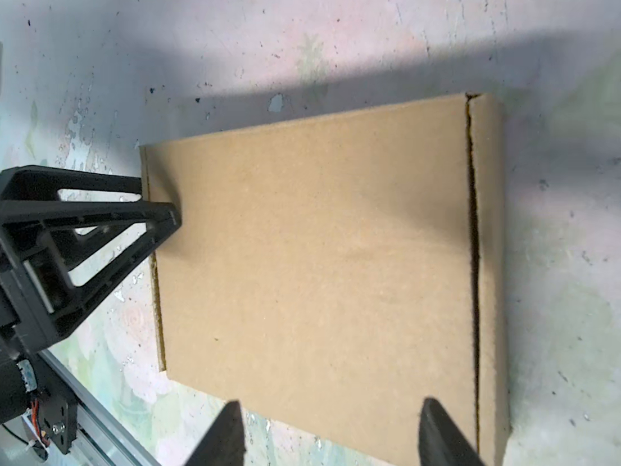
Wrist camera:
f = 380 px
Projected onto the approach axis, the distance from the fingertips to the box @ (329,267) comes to 7.1 cm.
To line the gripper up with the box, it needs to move 0.3 cm right.
